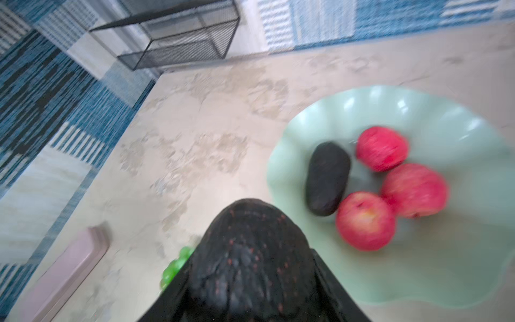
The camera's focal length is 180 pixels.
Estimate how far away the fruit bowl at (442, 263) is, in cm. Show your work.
Actual size ≈ 21.6 cm
Edges: (387, 301), (396, 87)
Size in the image = sqrt((396 - 387)^2 + (301 - 87)^2) = 214 px
Distance = focal length * actual size / size in the image = 180 * 21.6 / 214 = 18.2 cm
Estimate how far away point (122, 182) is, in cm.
43.1
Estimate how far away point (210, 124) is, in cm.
41.3
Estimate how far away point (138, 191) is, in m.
0.399
